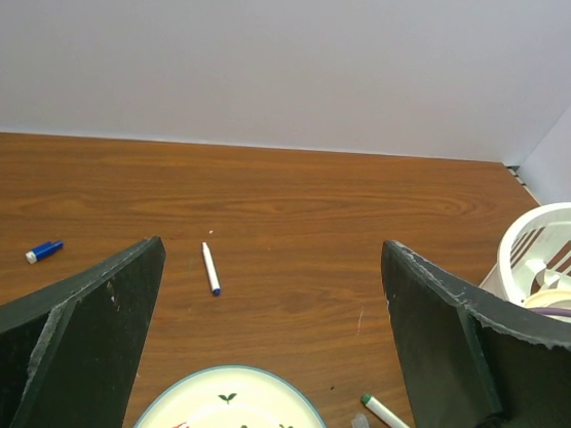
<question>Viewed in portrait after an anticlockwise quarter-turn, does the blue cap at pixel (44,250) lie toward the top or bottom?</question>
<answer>bottom</answer>
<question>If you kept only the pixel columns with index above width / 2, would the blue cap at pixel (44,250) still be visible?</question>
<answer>no</answer>
